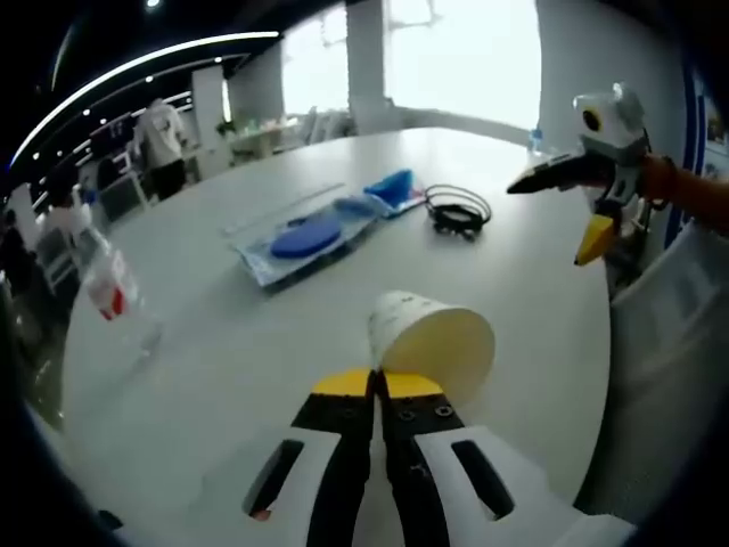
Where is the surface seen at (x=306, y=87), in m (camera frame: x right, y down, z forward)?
(-1.071, -2.882, 2.961)

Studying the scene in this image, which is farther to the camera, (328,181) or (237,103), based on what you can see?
(237,103)

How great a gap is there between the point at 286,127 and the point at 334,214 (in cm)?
313.9

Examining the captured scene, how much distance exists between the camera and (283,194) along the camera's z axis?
49.5cm

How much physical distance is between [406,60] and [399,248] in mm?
2730

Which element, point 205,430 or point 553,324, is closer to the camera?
point 205,430

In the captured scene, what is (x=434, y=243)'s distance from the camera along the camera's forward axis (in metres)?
0.325

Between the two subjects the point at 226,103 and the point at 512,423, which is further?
the point at 226,103

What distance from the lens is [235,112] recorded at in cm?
440.6

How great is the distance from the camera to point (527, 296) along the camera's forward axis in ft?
0.776

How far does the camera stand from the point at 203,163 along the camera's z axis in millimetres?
2095

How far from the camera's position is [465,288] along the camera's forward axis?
252 millimetres

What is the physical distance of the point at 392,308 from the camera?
144 mm

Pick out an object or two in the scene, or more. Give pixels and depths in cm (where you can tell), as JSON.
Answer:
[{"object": "blue tissue pack", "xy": [393, 186], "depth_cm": 41.7}, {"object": "bottle", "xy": [108, 285]}, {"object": "blue wipes pouch", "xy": [302, 242], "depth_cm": 30.8}, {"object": "white table", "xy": [228, 342], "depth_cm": 19.6}, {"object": "white paper cup", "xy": [435, 342], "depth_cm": 10.9}, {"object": "coiled black cable", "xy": [456, 211]}]

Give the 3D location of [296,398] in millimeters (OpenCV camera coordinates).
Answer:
(-59, 100, 159)

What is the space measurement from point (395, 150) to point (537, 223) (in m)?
0.622

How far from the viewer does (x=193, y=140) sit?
3667 millimetres

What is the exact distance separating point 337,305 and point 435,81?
2.597 m
